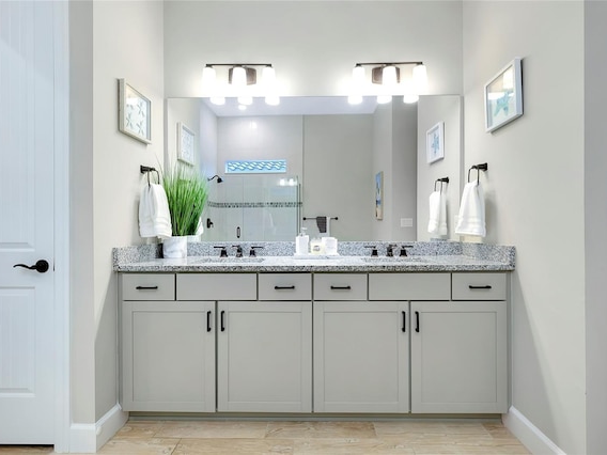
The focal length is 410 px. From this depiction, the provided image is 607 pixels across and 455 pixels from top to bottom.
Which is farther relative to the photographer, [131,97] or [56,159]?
[131,97]

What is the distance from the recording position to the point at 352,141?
2847 mm

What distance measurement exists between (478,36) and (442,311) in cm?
172

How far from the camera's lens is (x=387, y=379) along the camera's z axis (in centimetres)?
220

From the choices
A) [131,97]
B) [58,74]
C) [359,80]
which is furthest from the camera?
[359,80]

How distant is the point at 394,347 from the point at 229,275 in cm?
98

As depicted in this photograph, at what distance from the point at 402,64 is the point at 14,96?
7.46 ft

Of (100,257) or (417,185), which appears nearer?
(100,257)

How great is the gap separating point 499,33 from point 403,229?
50.8 inches

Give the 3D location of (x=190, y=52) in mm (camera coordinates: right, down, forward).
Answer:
(-780, -1210, 2847)

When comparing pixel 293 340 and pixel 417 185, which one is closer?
pixel 293 340

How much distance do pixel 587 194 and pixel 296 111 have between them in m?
1.86

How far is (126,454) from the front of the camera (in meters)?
1.98

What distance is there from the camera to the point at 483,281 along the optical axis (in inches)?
86.1

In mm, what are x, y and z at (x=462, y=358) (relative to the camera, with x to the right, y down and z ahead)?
(852, 702, 2182)

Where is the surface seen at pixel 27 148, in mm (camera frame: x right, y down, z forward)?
(-1338, -380, 2004)

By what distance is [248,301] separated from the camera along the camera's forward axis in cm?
223

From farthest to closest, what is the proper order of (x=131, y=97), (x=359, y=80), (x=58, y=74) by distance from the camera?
(x=359, y=80) > (x=131, y=97) > (x=58, y=74)

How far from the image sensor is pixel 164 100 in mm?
2856

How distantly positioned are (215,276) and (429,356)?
1.23 metres

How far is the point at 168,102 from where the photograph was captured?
2.86 metres

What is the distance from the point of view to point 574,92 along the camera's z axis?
1627mm

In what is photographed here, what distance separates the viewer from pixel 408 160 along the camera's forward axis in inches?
111
